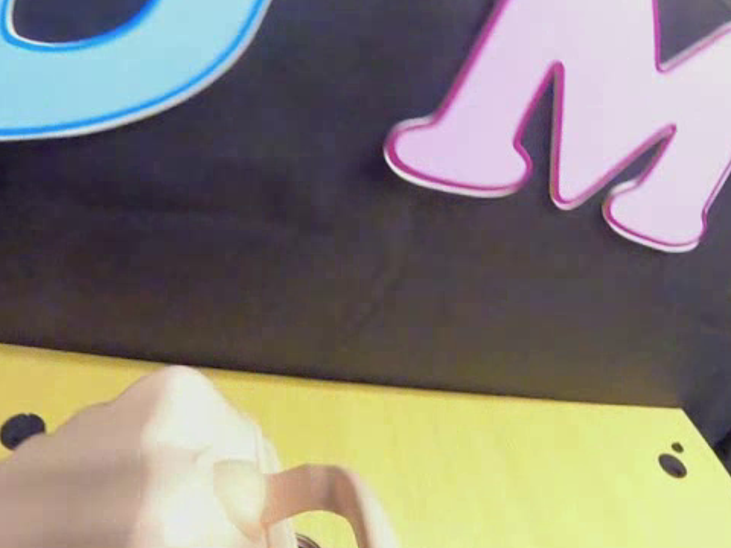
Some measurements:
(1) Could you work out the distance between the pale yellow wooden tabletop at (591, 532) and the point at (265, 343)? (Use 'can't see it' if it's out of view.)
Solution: Roughly 43.4 cm.
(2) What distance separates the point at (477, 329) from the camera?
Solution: Roughly 50.0 cm.
